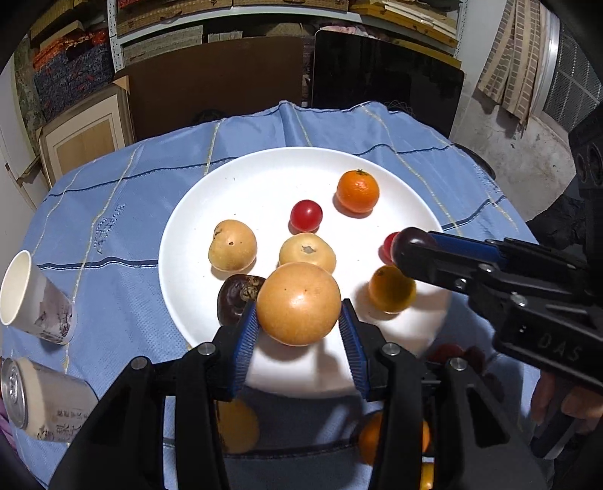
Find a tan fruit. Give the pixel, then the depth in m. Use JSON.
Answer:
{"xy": [300, 303], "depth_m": 0.099}

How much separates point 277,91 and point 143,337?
3.689 feet

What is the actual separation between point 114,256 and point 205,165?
174mm

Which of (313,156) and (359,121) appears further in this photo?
(359,121)

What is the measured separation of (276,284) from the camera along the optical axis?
0.350 feet

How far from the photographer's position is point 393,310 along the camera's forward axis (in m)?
0.16

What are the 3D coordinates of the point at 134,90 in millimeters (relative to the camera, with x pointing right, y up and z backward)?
(-741, 715, -662)

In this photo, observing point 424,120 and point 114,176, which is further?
point 424,120

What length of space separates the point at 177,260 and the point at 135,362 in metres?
0.12

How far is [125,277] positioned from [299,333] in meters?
0.19

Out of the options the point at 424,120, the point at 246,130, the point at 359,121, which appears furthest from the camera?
the point at 424,120

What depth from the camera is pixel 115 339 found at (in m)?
0.15

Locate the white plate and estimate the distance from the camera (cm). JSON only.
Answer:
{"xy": [264, 170], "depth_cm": 25.3}

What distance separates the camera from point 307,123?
36.3cm

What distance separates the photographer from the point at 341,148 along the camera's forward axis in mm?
332

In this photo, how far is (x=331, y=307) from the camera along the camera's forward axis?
4.08 inches

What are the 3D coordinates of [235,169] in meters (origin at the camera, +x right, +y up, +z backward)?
(-0.069, 0.088, -0.240)

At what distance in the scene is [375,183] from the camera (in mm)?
221

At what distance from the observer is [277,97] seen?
94.3 cm
